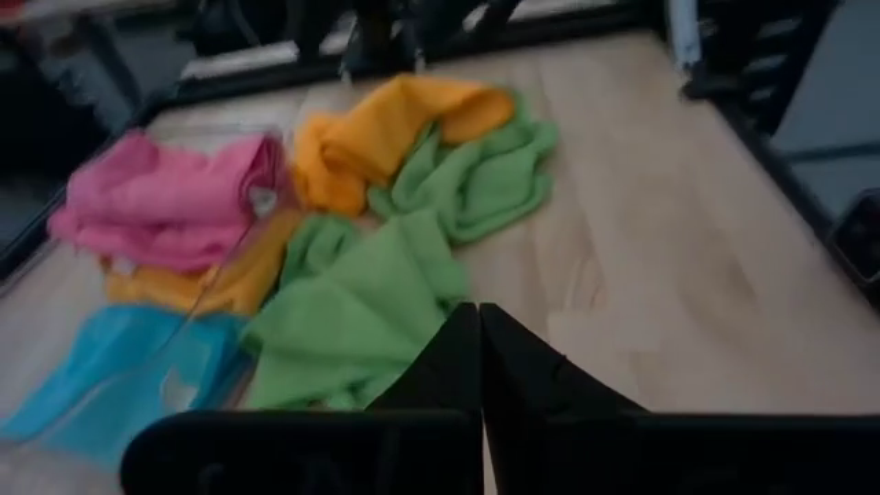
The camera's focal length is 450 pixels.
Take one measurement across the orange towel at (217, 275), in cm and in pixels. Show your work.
Real size ≈ 13.1 cm
Endpoints: (119, 302), (283, 258)
Size in pixels = √((283 − 119)² + (302 − 258)²) = 170 px
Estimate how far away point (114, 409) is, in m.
0.27
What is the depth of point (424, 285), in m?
0.31
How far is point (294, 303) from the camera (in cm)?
28.8
